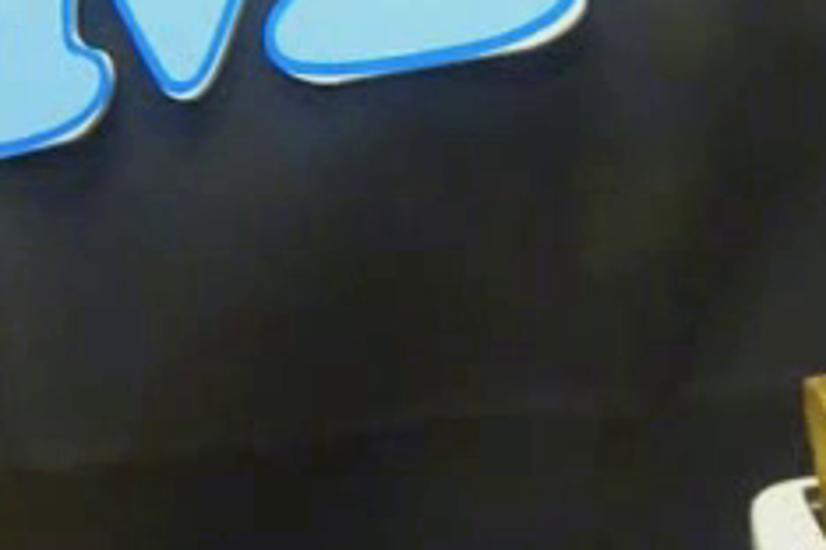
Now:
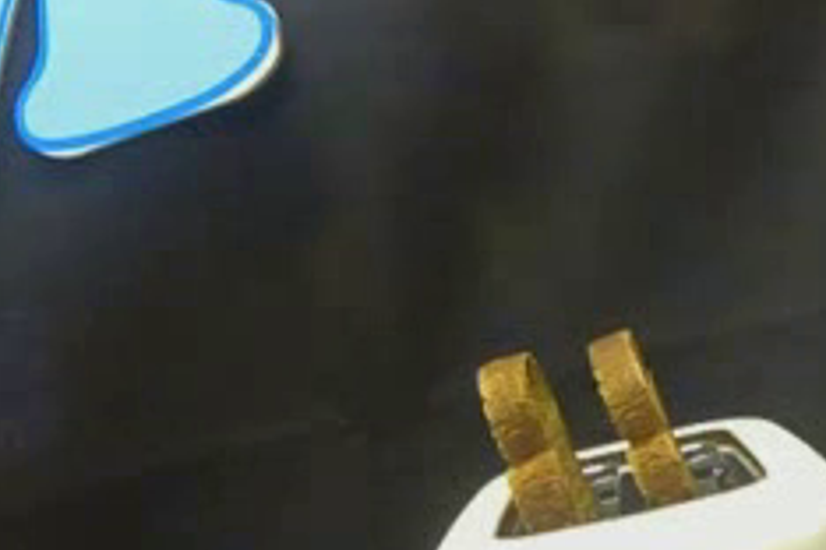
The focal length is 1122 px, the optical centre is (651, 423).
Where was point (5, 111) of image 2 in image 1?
[252, 24]
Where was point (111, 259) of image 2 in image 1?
[348, 199]
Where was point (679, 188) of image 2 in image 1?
out of view
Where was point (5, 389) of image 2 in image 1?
[203, 326]
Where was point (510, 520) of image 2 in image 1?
out of view
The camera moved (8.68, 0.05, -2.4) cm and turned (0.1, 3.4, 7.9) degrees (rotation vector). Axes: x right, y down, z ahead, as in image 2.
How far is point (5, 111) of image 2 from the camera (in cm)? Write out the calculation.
In image 1: (252, 24)
Lens distortion: too large to triangulate
Estimated depth ≈ 48.3 cm
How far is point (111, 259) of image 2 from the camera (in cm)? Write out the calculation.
In image 1: (348, 199)
Lens distortion: too large to triangulate
Estimated depth ≈ 49.8 cm
